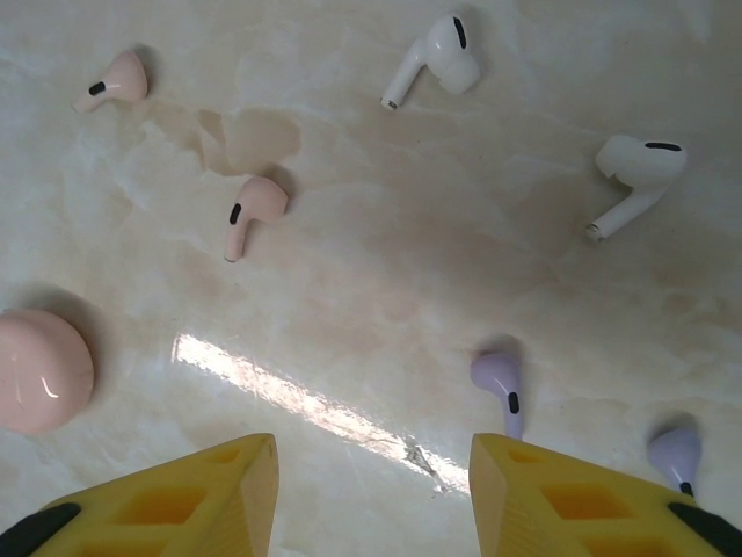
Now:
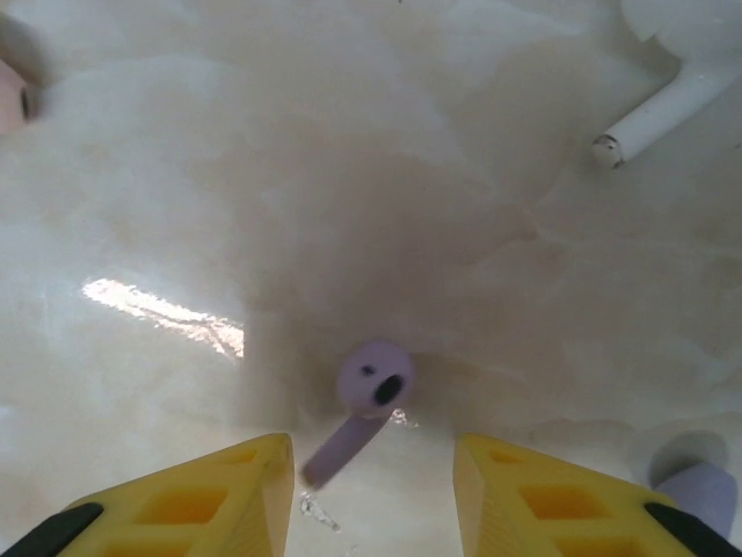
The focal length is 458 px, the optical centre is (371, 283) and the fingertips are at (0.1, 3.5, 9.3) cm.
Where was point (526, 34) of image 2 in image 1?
[548, 173]
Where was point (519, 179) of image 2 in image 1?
[547, 247]
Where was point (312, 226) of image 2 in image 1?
[429, 272]
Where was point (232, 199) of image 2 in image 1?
[384, 256]
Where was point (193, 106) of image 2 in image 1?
[367, 207]
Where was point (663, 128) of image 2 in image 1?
[623, 221]
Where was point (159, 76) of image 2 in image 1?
[352, 192]
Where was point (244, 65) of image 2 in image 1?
[396, 188]
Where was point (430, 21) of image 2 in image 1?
[496, 166]
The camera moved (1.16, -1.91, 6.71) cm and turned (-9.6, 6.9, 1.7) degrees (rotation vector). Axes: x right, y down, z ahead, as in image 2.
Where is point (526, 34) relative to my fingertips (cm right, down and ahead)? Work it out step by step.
In image 1: (548, 173)
Lens distortion: small
Without the rotation = (548, 173) rotated by (9.6, -6.9, -1.7) degrees = (491, 89)
Shift in y = 89 - 34 = 55 px
Pixels from centre = 89 - 283 = -194 px
Depth = (focal length * move down - pixels from centre * move ahead) / shift = (458 * (-1.91) - (-194) * 6.71) / 55 = (-874.78 - (-1301.74)) / 55 = 426.96 / 55 = 7.8 cm
Right of the camera = (x - centre x) * depth / focal length = (526 - 371) * 7.8 / 458 = 2.6 cm
Down from the camera = (y - centre y) * depth / focal length = (34 - 283) * 7.8 / 458 = -4.2 cm
From the fingertips = (right, down, depth) - fingertips = (2.6, -4.2, 7.8) - (0.1, 3.5, 9.3) = (2.5, -7.7, -1.5) cm
Between the fingers? no
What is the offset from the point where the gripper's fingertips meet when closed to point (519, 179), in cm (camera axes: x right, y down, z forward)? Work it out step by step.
In image 1: (547, 247)
Lens distortion: small
Without the rotation = (547, 247) rotated by (9.6, -6.9, -1.7) degrees = (488, 166)
Shift in x = 488 - 519 = -31 px
Pixels from centre = 488 - 371 = 117 px
Depth = (focal length * move right - pixels from centre * move ahead) / shift = (458 * 1.16 - 117 * 6.71) / (-31) = (531.28 - 785.07) / (-31) = -253.79 / (-31) = 8.2 cm
Right of the camera = (x - centre x) * depth / focal length = (519 - 371) * 8.2 / 458 = 2.6 cm
Down from the camera = (y - centre y) * depth / focal length = (179 - 283) * 8.2 / 458 = -1.9 cm
From the fingertips = (right, down, depth) - fingertips = (2.6, -1.9, 8.2) - (0.1, 3.5, 9.3) = (2.5, -5.4, -1.1) cm
Between the fingers? no
